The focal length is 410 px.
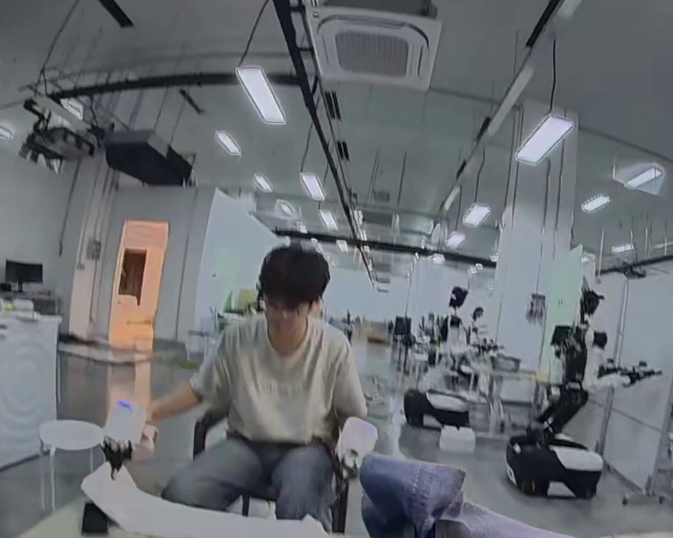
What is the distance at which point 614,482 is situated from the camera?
2.38m

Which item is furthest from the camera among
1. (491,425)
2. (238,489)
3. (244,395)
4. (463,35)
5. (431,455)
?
(463,35)

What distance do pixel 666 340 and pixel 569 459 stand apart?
1.19m

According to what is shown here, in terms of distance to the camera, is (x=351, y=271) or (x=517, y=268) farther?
(x=351, y=271)

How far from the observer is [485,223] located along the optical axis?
24.751ft

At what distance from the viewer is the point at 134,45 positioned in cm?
581.9

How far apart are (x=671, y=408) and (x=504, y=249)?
4172 mm

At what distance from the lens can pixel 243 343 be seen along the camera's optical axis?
54.57 inches

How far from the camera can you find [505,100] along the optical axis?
481.4cm

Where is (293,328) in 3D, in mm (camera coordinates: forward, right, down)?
(1287, -140, 187)

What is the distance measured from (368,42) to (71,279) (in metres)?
6.22

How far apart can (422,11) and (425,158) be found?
566.3 centimetres

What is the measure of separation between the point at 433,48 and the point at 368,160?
5749 mm

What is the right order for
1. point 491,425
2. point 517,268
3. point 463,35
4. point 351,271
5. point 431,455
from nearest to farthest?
point 431,455, point 491,425, point 463,35, point 517,268, point 351,271

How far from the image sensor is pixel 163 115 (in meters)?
6.97

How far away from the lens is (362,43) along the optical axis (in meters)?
3.11

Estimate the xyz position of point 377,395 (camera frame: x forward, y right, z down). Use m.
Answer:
(5.277, 0.530, 1.705)

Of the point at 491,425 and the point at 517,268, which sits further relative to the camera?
the point at 517,268

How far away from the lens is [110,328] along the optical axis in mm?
6674

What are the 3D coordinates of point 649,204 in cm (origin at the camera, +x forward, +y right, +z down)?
(669.6, 635.9, -168.2)

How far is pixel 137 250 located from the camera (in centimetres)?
713.3

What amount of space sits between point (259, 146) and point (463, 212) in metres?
4.29

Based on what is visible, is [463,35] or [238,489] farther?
[463,35]
